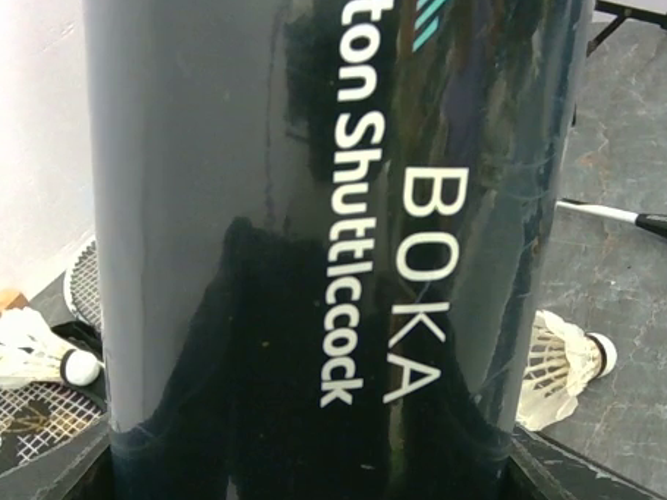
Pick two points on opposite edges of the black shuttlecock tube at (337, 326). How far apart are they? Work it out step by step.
True size ≈ 5.9 cm
Edge pixels: (103, 326), (531, 326)
Size in pixels = 531 − 103 = 428 px
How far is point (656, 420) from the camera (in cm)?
34.6
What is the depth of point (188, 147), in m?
0.071
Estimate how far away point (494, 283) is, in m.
0.079
